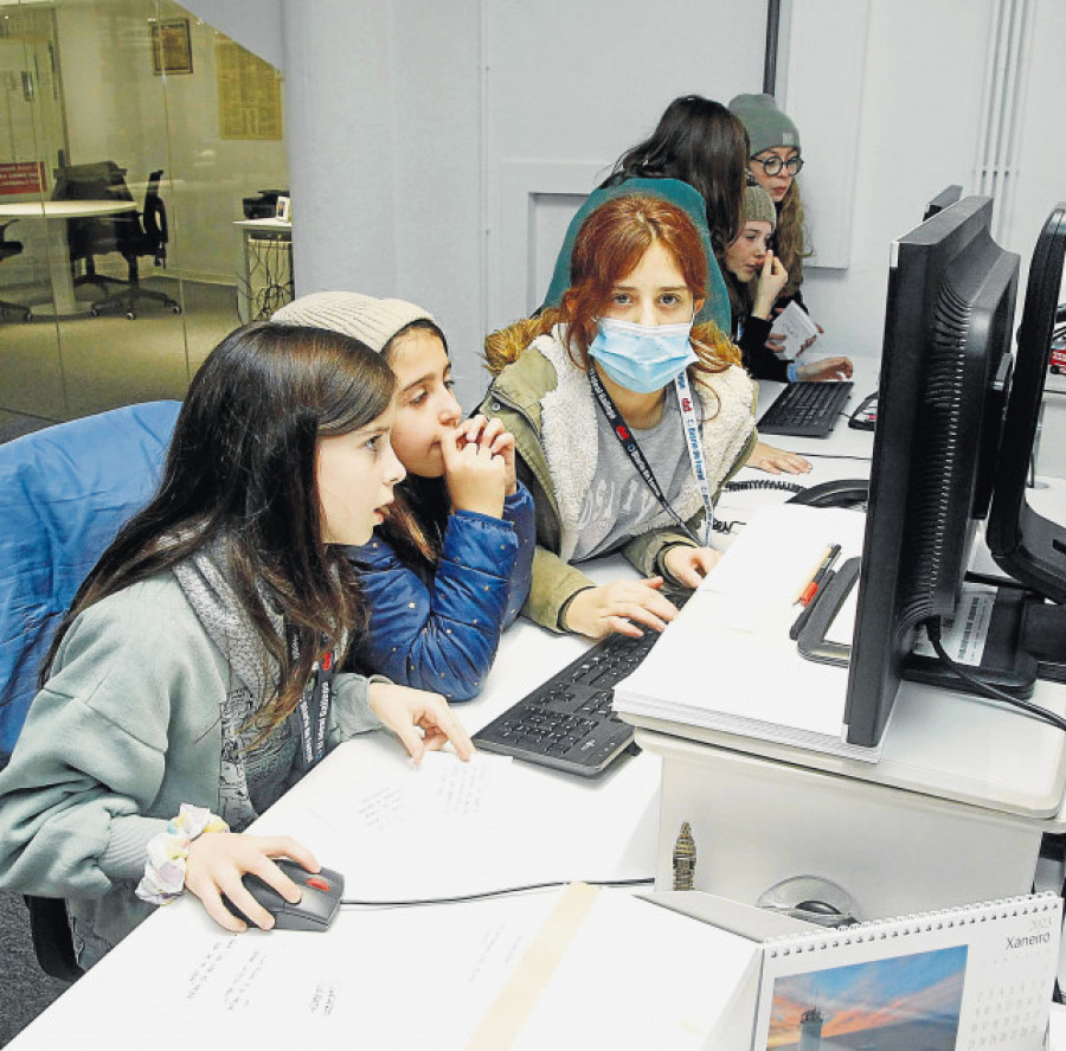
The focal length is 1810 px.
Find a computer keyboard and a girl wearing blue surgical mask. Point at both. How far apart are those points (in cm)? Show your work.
Computer keyboard: at (573, 710), depth ≈ 174.7 cm
Girl wearing blue surgical mask: at (623, 418), depth ≈ 215.9 cm
Difference across the image ≈ 31.4 cm
Depth difference = 215.9 − 174.7 = 41.2 cm
Total distance = √(difference across the image² + depth difference²) = √(31.4² + 41.2²) = 51.8 cm
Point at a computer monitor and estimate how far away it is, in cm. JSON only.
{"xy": [930, 448], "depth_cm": 129.6}
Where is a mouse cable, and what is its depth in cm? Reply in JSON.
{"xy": [498, 892], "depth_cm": 148.2}
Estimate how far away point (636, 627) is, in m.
1.92
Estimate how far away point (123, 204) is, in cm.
436.3
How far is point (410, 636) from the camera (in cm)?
182.6
